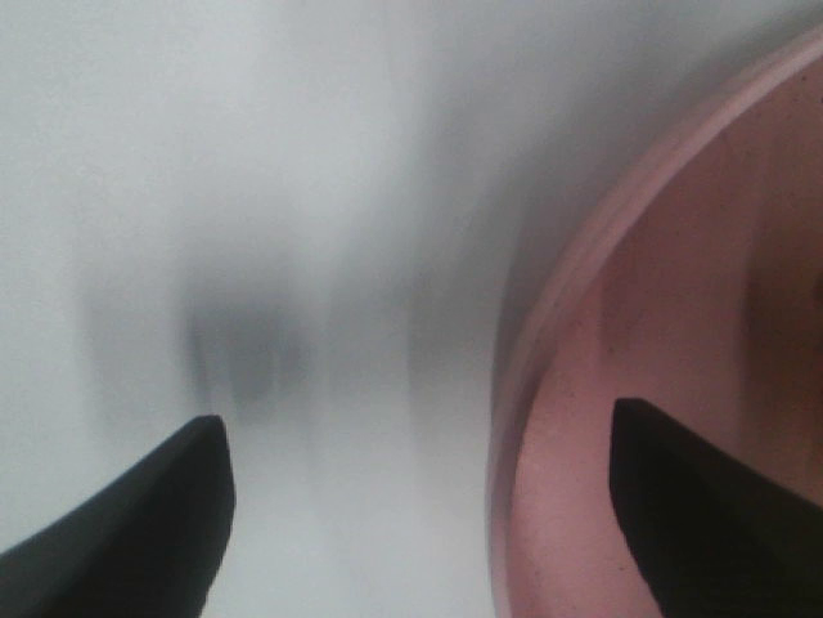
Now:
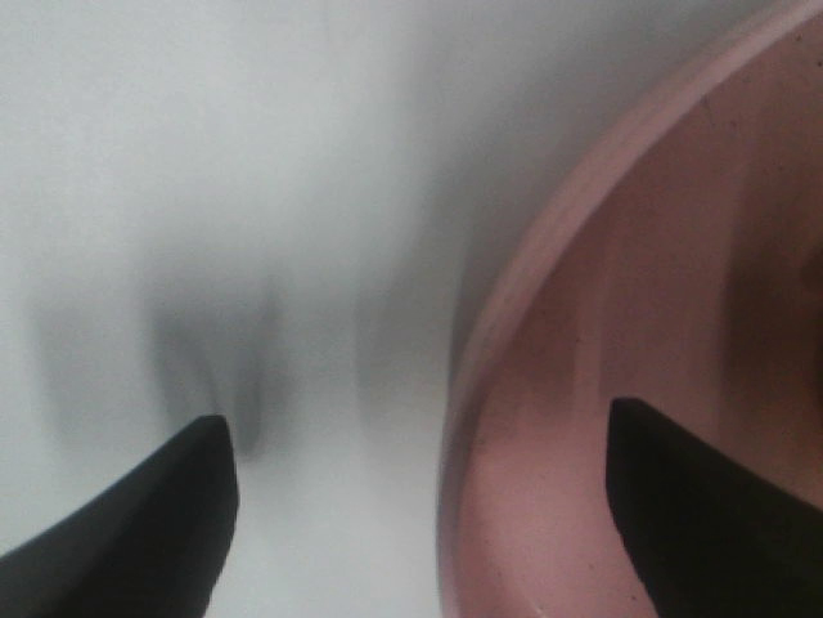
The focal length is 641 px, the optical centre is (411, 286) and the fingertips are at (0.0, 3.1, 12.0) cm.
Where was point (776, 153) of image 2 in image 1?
[787, 179]
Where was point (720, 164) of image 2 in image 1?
[739, 189]
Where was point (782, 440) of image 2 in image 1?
[799, 441]
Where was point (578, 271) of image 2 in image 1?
[612, 283]
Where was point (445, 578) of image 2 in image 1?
[497, 581]
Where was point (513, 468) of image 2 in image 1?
[555, 466]
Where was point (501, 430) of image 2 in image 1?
[545, 429]
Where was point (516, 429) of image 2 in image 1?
[555, 431]
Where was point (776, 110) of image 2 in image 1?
[788, 141]
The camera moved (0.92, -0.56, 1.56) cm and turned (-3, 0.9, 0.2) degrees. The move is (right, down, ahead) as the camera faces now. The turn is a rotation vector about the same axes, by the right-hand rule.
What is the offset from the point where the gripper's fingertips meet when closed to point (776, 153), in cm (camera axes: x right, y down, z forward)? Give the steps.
In image 1: (787, 179)
Lens distortion: small
Without the rotation = (787, 179) rotated by (3, -0.9, -0.2) degrees = (777, 144)
Parallax in y = 144 - 153 = -9 px, too small to triangulate
Depth by eye: about 12.8 cm
Right of the camera = (x - centre x) * depth / focal length = (776 - 411) * 12.8 / 641 = 7.3 cm
Down from the camera = (y - centre y) * depth / focal length = (153 - 286) * 12.8 / 641 = -2.7 cm
From the fingertips = (right, down, depth) - fingertips = (7.3, -2.7, 12.8) - (0.0, 3.1, 12.0) = (7.3, -5.8, 0.8) cm
Between the fingers? no
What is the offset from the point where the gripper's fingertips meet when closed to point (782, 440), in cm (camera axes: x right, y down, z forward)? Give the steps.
In image 1: (799, 441)
Lens distortion: small
Without the rotation = (799, 441) rotated by (3, -0.9, -0.2) degrees = (782, 403)
Parallax in y = 403 - 440 = -37 px
Pixels from centre = 403 - 286 = 117 px
Depth = (focal length * move down - pixels from centre * move ahead) / parallax = (641 * (-0.56) - 117 * 1.56) / (-37) = (-358.96 - 182.52) / (-37) = -541.48 / (-37) = 14.6 cm
Right of the camera: about 8.3 cm
Down from the camera: about 3.5 cm
From the fingertips = (right, down, depth) - fingertips = (8.3, 3.5, 14.6) - (0.0, 3.1, 12.0) = (8.3, 0.4, 2.6) cm
Between the fingers? no
